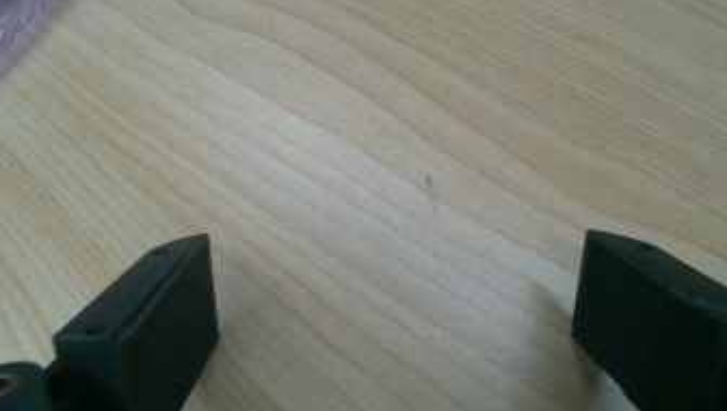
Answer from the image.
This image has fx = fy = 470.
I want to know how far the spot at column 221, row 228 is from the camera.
4.5 in

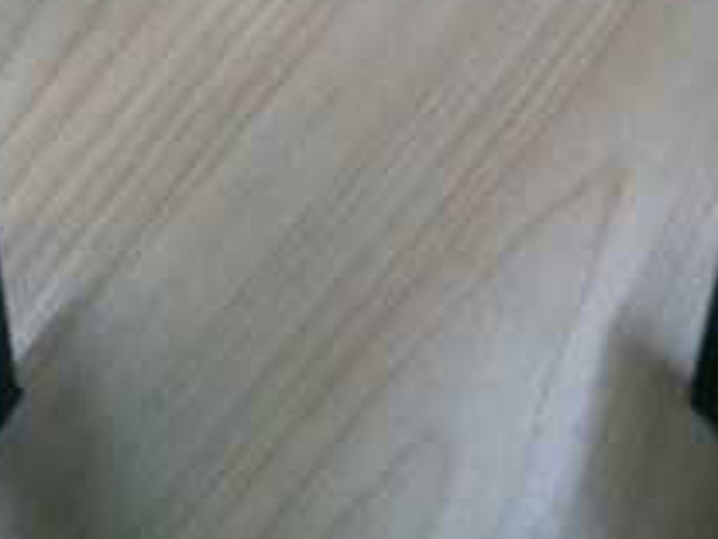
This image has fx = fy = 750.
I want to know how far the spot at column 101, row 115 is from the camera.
4.4 in

